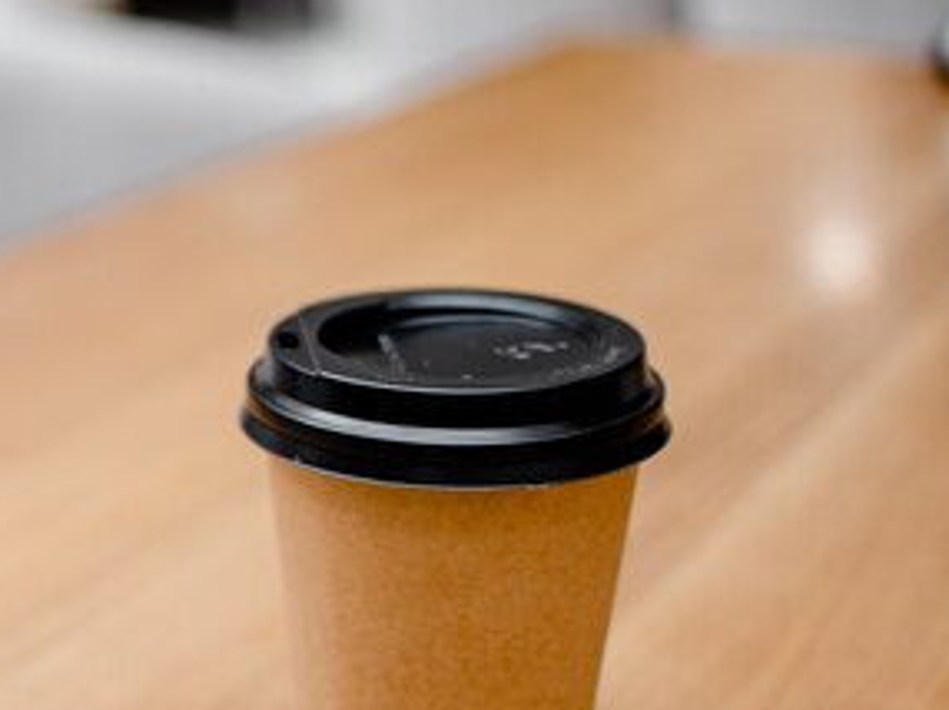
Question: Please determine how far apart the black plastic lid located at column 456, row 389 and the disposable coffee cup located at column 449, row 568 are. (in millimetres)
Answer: 42

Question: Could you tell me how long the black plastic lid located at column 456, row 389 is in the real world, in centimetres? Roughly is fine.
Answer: 9

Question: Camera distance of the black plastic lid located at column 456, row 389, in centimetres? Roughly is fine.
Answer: 68

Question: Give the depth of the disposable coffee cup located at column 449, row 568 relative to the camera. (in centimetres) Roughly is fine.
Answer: 70

